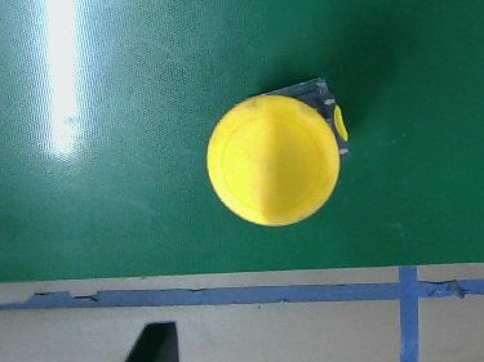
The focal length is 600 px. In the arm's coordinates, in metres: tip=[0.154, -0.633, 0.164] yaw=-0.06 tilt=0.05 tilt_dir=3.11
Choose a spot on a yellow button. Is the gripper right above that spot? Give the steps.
Yellow button: at (274, 161)
Going straight down, the gripper lands at: (352, 230)
Error right in the image ≈ -0.024 m
Error up in the image ≈ 0.041 m
Image right, in the arm's axes = (cos(yaw), sin(yaw)) = (cos(-0.06), sin(-0.06)) = (0.998, -0.060)
Image up, in the arm's axes = (-sin(yaw), cos(yaw)) = (0.060, 0.998)
Move = error right · image right + error up · image up = -0.024 · (0.998, -0.060) + 0.041 · (0.060, 0.998) = (-0.021, 0.042) m
Target = tip + move = (0.154, -0.633) + (-0.021, 0.042) = (0.133, -0.591) m
Distance to move = √((-0.021)² + 0.042²) = 0.047 m
Lined up (within 0.02 m)? 0.047 ≥ 0.02, so no
